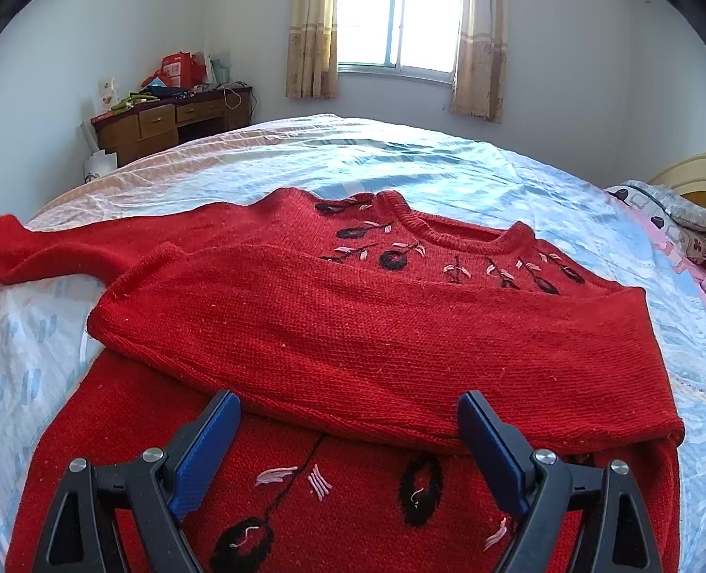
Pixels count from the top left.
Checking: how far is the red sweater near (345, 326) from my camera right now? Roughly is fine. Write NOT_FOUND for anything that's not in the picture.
143 millimetres
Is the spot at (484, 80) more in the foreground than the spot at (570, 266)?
no
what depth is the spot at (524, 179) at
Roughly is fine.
559 millimetres
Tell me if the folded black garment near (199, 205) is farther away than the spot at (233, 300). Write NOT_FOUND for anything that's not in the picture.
NOT_FOUND
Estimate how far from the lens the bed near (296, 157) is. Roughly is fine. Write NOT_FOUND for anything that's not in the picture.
483 millimetres
